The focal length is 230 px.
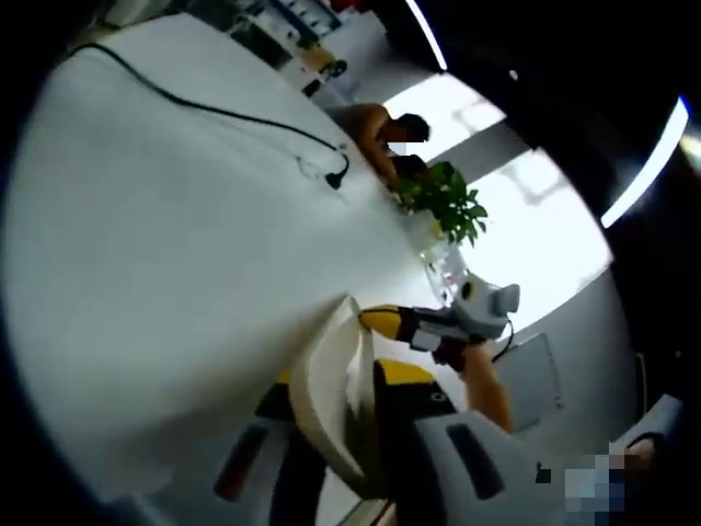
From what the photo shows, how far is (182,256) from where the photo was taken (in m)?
0.119

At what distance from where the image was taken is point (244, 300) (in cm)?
15.0

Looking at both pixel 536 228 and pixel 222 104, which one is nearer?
pixel 222 104

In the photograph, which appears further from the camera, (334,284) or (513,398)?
(513,398)

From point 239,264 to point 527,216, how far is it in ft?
9.208

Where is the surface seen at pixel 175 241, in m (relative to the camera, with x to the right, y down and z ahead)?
(-0.123, -0.012, 0.119)

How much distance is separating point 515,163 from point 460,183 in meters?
2.196

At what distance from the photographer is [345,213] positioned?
0.421 metres

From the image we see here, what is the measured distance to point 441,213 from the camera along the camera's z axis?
2.996 feet

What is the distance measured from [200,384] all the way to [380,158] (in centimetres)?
111.6

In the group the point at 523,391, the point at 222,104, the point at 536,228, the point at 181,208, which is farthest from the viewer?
the point at 536,228

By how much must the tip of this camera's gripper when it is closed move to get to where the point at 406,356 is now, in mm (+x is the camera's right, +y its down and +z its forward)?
(80, 102, 207)

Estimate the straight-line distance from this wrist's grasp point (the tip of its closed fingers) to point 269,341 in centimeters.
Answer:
6.8

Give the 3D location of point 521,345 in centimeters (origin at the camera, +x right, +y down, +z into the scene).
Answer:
(152.4, 79.8, 160.7)

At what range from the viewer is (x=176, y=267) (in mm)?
112

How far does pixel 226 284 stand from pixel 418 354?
0.348m

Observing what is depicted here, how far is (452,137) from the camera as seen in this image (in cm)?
267.1

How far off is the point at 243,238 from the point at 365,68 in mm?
5418

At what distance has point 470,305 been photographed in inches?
9.52

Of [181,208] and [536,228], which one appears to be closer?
[181,208]

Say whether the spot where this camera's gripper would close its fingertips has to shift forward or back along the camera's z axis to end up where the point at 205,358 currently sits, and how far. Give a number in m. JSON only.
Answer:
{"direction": "back", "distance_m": 0.022}

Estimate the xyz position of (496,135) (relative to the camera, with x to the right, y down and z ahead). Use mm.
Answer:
(1847, -1649, 2292)

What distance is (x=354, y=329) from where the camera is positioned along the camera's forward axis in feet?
0.776

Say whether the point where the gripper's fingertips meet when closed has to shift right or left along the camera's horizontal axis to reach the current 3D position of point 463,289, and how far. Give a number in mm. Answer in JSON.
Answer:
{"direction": "right", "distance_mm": 138}

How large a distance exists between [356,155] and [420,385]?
3.070 feet

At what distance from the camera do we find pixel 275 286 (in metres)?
0.186

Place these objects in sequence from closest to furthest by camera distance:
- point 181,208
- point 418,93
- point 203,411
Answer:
point 203,411
point 181,208
point 418,93
